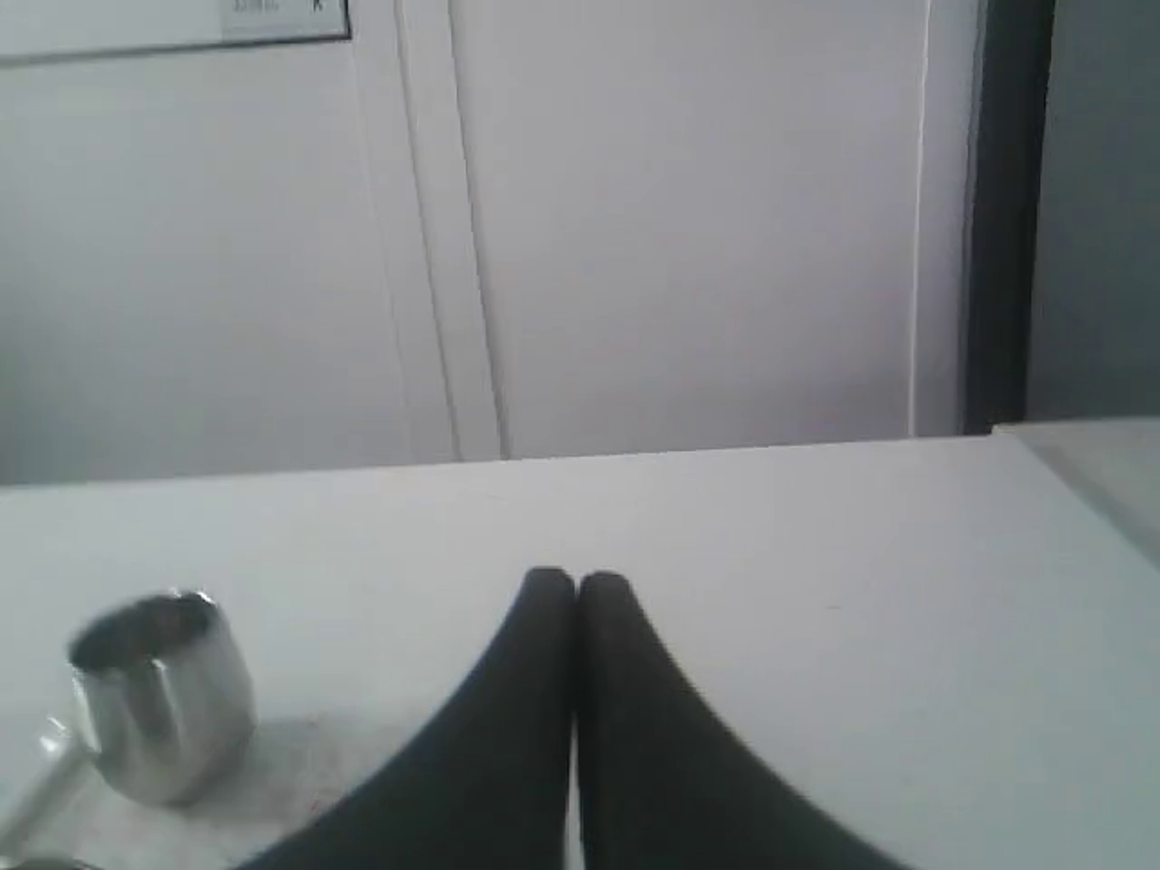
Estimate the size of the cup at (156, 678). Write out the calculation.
Physical size: about 10.0 cm
Edges: (129, 604), (199, 793)
Size in the image = sqrt((199 - 129)^2 + (793 - 604)^2) = 202 px
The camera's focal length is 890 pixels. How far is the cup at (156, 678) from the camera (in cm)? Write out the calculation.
Depth = focal length * physical size / size in the image = 890 * 10.0 / 202 = 44.1 cm
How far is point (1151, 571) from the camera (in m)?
0.536
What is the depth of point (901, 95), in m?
1.052
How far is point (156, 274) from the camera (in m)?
1.196
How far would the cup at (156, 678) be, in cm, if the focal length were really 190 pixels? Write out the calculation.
Depth = focal length * physical size / size in the image = 190 * 10.0 / 202 = 9.4 cm
